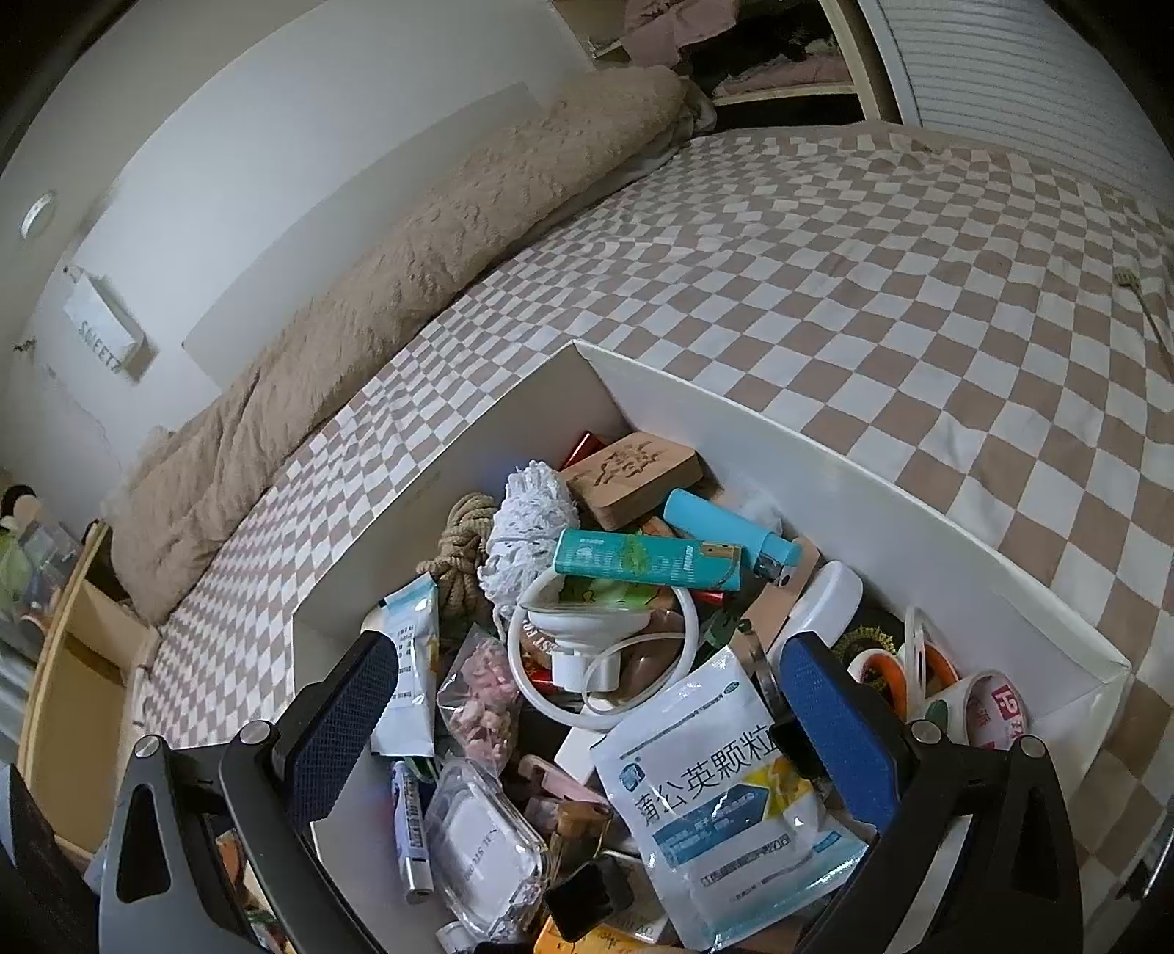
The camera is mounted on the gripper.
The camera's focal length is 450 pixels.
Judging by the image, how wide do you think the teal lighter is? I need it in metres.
0.021m
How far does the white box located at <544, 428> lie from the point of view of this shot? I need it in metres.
0.281m
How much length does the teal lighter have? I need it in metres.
0.079m
